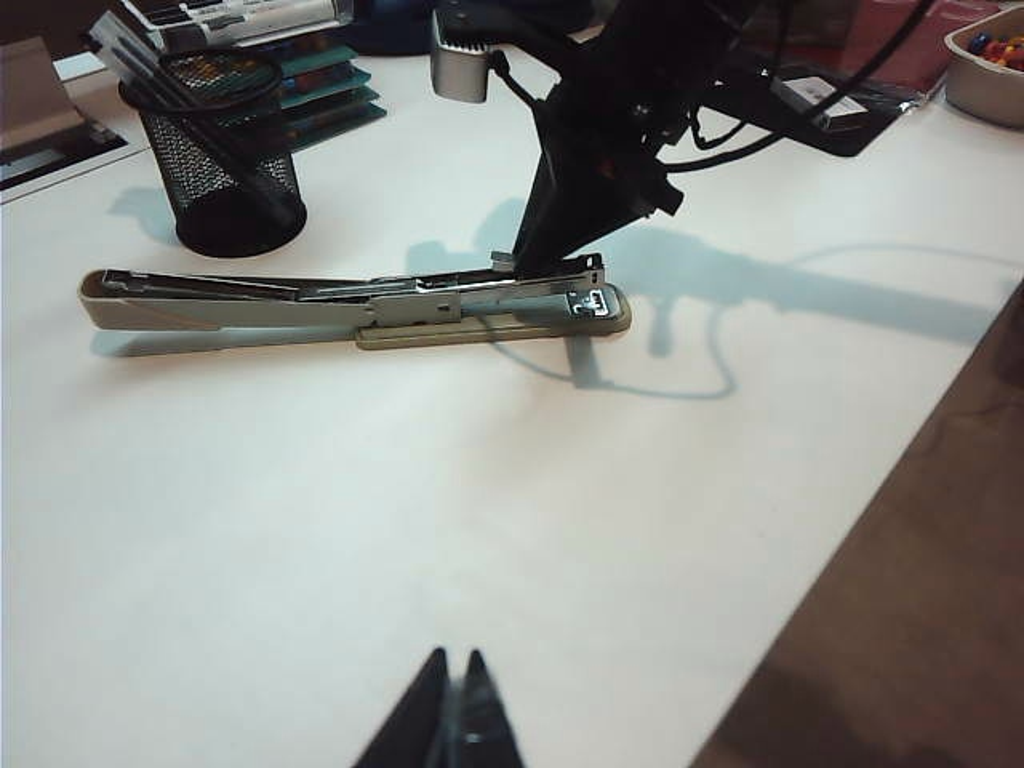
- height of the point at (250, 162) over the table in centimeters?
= 5.3
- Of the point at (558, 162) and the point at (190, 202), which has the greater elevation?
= point at (558, 162)
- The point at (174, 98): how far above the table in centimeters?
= 8.7
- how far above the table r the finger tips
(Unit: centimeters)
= 19.0
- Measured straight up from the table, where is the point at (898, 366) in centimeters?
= 0.0
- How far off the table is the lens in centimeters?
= 28.5
